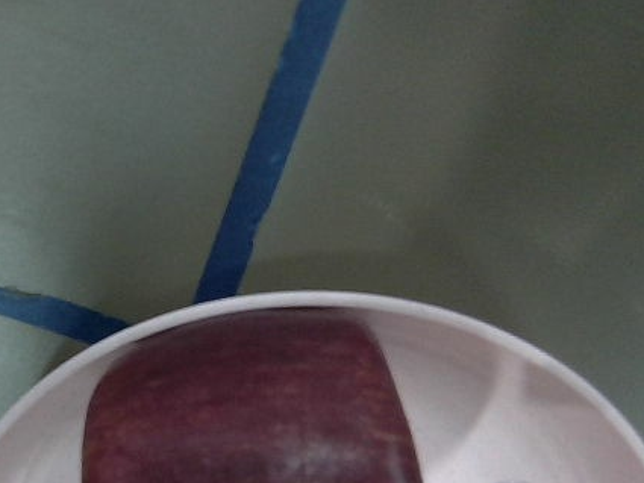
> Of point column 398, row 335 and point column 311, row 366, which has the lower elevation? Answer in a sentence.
It's point column 398, row 335.
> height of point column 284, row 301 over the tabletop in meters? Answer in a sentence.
Its height is 0.032 m.
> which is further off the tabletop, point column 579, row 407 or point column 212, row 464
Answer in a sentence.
Point column 212, row 464 is higher.
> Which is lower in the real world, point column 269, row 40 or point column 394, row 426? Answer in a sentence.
Point column 269, row 40 is lower.
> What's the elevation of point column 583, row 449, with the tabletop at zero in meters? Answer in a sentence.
Its height is 0.018 m.
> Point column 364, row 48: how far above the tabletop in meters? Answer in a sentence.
Its height is 0.000 m.
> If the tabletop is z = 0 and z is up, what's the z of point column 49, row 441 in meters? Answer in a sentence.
It's 0.016 m up.
